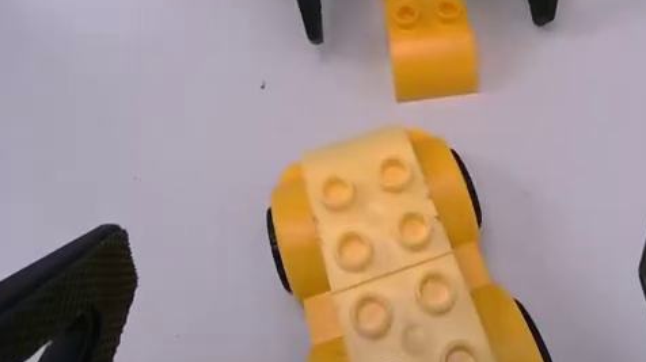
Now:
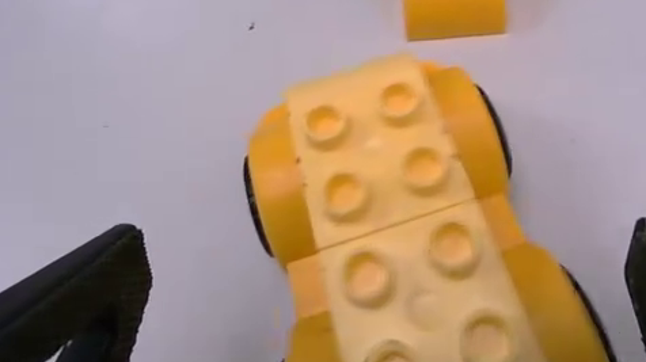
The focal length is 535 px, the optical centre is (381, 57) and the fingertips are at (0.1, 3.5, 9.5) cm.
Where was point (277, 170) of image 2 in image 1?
[297, 226]
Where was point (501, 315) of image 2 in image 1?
[471, 344]
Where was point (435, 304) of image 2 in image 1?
[422, 336]
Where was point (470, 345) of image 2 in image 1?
out of view
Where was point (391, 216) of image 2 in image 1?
[389, 266]
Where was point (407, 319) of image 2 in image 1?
[402, 347]
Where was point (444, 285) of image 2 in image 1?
[428, 321]
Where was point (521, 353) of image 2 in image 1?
out of view
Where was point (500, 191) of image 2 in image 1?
[471, 240]
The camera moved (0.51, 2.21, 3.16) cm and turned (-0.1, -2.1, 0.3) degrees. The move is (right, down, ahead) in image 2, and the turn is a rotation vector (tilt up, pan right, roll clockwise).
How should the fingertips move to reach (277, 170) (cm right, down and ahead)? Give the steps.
Same point in image 1: (297, 226)
Lens distortion: small
Corrected for the turn = (297, 226) rotated by (0.1, 2.1, -0.3) degrees = (318, 225)
Disparity in y = 225 - 170 = 55 px
Pixels from centre = 225 - 57 = 168 px
Depth = (focal length · move down - pixels from centre · move ahead) / disparity = (535 · 2.21 - 168 · 3.16) / 55 = (1182.35 - 530.88) / 55 = 651.47 / 55 = 11.8 cm
Right of the camera = (x - centre x) · depth / focal length = (277 - 381) · 11.8 / 535 = -2.3 cm
Down from the camera = (y - centre y) · depth / focal length = (170 - 57) · 11.8 / 535 = 2.5 cm
From the fingertips = (right, down, depth) - fingertips = (-2.3, 2.5, 11.8) - (0.1, 3.5, 9.5) = (-2.4, -1.0, 2.3) cm
Between the fingers? no
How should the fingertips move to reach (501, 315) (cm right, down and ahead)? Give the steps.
Same point in image 1: (471, 344)
Lens distortion: small, but the shift is too small to rely on once the turn is undone
Depth by eye ≈ 8.9 cm
Right of the camera = (x - centre x) · depth / focal length = (501 - 381) · 8.9 / 535 = 2.0 cm
Down from the camera = (y - centre y) · depth / focal length = (315 - 57) · 8.9 / 535 = 4.3 cm
From the fingertips = (right, down, depth) - fingertips = (2.0, 4.3, 8.9) - (0.1, 3.5, 9.5) = (1.9, 0.8, -0.6) cm
Between the fingers? yes
